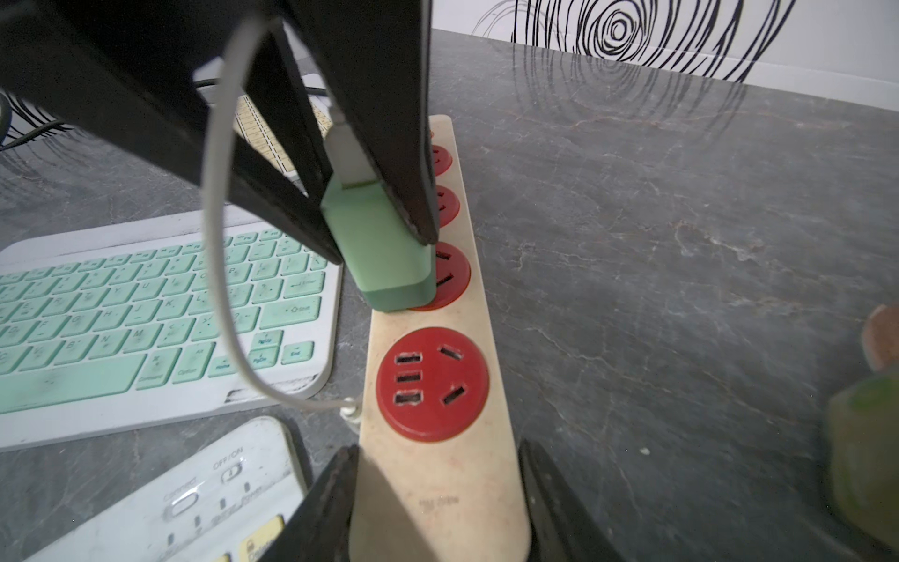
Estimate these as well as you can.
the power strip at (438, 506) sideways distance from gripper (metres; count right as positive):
-0.001
